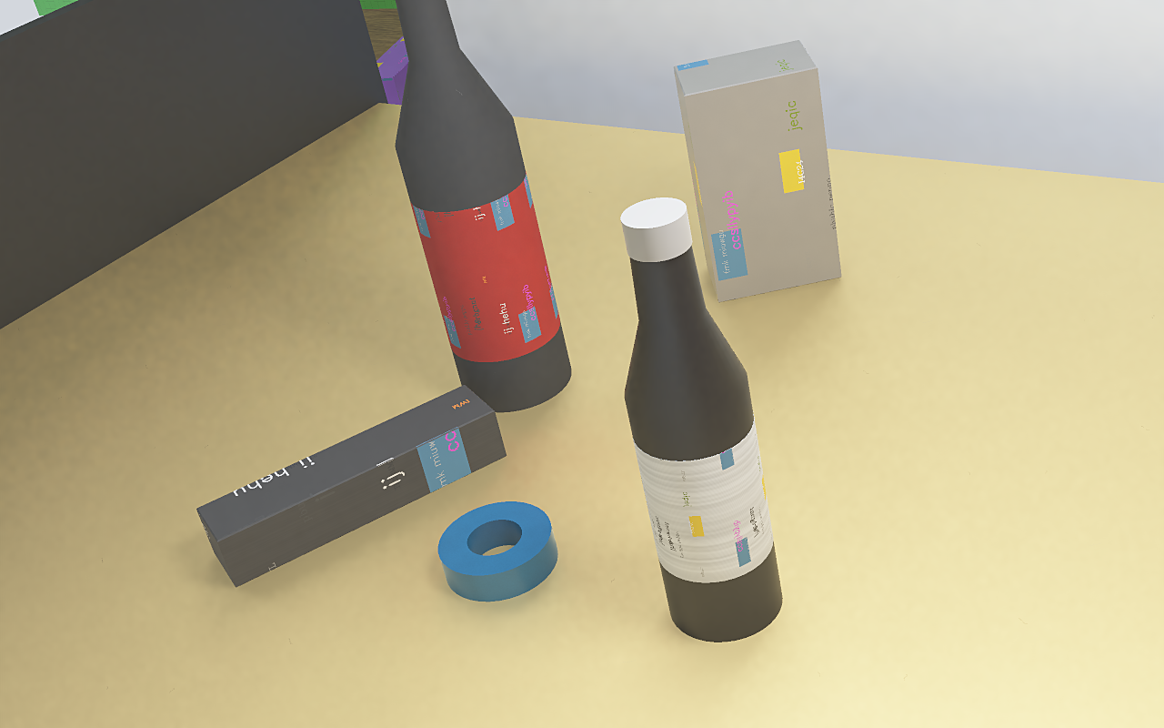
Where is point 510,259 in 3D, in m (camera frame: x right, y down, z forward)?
(-0.045, -0.066, 0.923)

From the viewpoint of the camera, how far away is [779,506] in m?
0.83

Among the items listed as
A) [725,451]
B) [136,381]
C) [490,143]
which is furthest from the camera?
[136,381]

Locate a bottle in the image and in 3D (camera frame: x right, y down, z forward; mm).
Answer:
[696,440], at (53, 36, 684)

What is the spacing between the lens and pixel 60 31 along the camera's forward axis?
124.0cm

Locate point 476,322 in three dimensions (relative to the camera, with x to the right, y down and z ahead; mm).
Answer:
(-68, -27, 942)

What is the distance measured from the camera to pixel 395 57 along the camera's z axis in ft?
6.85

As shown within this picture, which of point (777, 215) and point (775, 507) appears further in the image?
point (777, 215)

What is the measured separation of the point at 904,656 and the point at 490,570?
22.8 cm

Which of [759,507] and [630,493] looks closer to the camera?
[759,507]

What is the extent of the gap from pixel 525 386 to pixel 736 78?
24.7 cm

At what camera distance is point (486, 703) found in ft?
2.44

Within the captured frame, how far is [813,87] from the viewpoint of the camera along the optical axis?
3.178 ft

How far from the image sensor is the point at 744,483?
706 millimetres

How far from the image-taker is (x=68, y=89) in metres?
1.26

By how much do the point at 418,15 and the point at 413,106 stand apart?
5.5cm

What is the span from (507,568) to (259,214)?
0.65 metres

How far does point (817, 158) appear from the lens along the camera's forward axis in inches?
39.16
